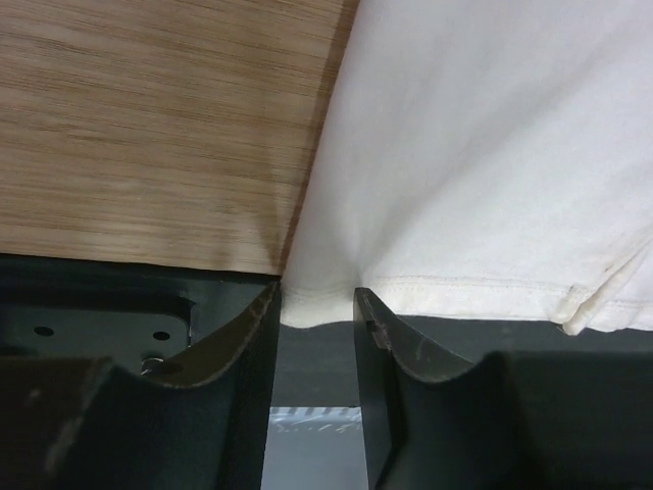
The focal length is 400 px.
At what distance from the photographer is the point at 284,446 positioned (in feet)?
0.90

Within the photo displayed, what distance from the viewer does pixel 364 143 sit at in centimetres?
11.5

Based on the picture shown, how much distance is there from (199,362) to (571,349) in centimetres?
21.6

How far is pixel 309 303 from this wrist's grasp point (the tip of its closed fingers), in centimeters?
1.0

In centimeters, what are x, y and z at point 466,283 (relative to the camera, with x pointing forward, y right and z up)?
(16.6, 5.8, -1.5)

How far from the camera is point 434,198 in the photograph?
13.2 cm

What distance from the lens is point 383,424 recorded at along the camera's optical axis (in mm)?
71

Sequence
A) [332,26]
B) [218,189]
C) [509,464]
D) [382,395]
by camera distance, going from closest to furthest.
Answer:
[509,464], [382,395], [332,26], [218,189]

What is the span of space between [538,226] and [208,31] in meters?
0.13

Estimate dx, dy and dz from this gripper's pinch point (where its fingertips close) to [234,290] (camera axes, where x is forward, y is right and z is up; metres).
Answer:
(0.005, -0.033, 0.002)

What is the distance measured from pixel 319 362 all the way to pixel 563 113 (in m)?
0.14

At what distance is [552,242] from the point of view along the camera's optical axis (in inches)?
6.12

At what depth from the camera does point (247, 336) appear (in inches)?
3.78

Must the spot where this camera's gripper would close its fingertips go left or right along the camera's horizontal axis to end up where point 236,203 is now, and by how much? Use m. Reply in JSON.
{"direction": "left", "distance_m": 0.025}

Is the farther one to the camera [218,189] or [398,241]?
[398,241]

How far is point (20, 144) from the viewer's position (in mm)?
104

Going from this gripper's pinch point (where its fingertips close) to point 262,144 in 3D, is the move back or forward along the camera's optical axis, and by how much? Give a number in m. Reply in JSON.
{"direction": "back", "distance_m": 0.037}

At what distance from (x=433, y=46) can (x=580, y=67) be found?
0.04 m

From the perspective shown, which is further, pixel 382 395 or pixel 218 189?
pixel 218 189

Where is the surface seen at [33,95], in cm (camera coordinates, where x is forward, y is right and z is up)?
(9.5, -7.1, 3.7)

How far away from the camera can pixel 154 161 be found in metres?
0.11

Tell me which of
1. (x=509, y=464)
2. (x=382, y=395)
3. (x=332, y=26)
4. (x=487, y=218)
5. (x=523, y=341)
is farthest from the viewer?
(x=523, y=341)

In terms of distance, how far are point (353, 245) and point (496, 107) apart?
62 millimetres

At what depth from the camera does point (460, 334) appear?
19.5 centimetres

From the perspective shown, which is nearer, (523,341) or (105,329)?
(105,329)

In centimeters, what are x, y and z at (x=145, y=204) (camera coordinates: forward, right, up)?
(12.2, -5.6, 1.3)

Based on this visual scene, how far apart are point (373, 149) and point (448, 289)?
7.7cm
